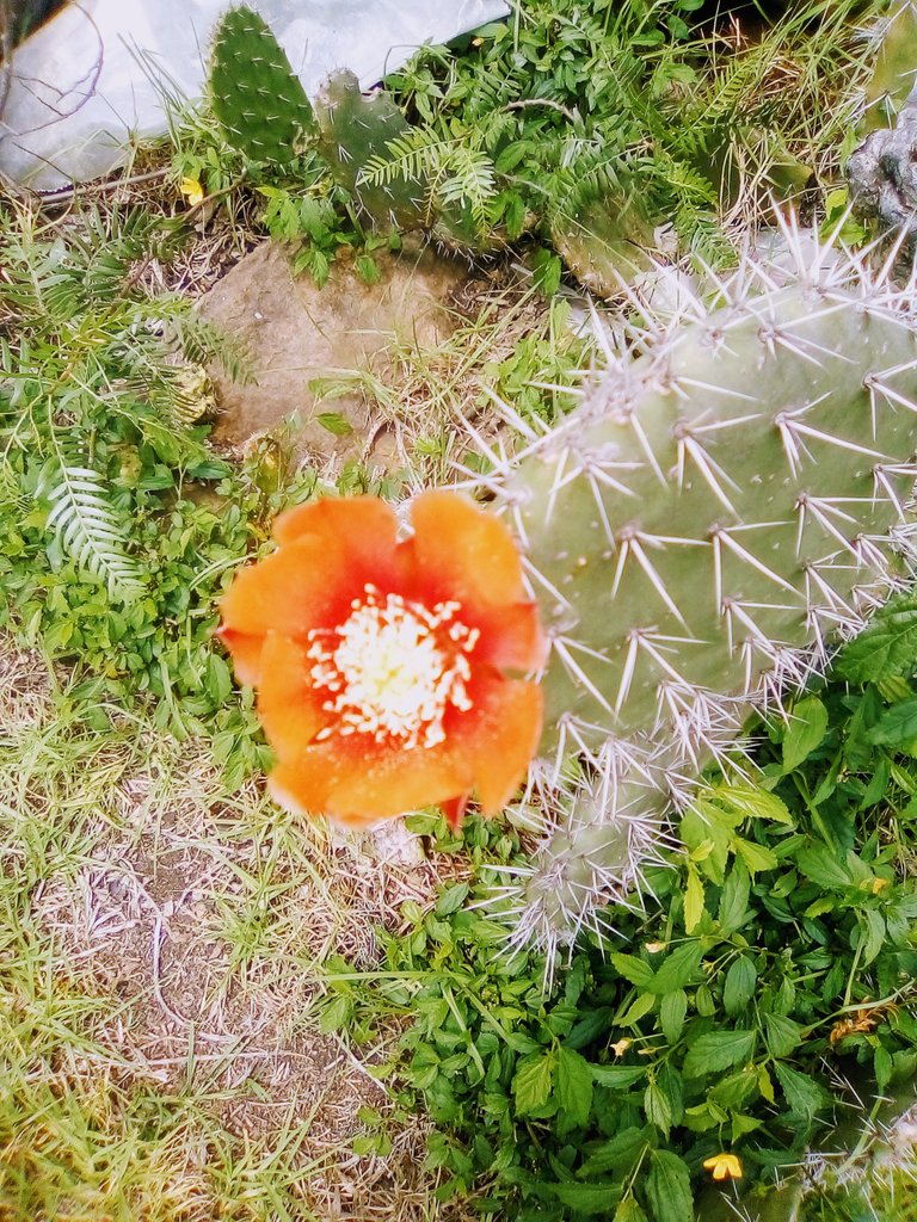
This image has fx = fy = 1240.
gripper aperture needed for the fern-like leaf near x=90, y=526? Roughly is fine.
Around 43 mm across.

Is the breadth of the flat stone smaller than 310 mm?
Yes.

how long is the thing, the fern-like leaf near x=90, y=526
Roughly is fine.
It measures roughly 109 mm.

